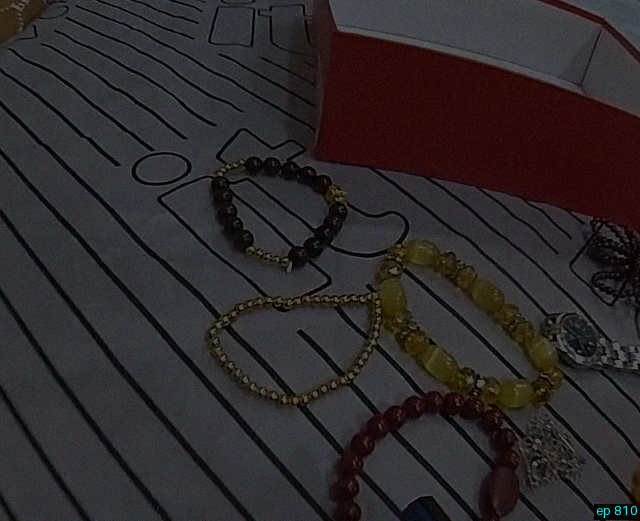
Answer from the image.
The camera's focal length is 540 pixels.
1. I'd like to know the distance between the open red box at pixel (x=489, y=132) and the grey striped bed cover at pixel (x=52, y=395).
21.0 centimeters
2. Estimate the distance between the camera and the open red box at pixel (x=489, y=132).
23.5 centimeters
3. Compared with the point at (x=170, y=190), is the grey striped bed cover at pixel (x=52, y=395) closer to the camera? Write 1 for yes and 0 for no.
1
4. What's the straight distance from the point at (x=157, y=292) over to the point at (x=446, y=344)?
10.7 centimeters
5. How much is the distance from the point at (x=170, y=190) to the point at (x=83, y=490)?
13.1 centimeters
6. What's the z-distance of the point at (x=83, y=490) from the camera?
13.3 centimeters
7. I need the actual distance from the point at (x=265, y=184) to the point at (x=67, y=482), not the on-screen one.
14.8 centimeters
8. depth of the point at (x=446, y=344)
19.4 centimeters
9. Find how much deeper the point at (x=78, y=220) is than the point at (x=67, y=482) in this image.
6.8 centimeters
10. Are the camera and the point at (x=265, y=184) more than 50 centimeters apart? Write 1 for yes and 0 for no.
0
